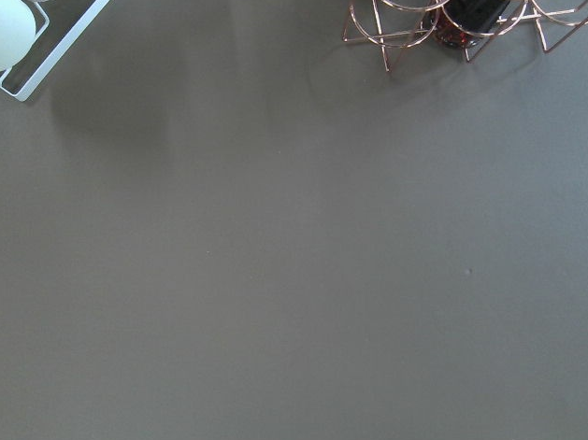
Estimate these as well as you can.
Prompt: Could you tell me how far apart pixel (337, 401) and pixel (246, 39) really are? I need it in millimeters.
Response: 384 mm

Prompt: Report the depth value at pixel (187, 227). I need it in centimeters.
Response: 43.9 cm

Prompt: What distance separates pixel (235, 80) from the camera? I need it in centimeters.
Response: 46.1 cm

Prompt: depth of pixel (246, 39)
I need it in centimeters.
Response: 46.7 cm

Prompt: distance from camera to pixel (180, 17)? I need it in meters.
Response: 0.468 m

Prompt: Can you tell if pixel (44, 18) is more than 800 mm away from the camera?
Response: no

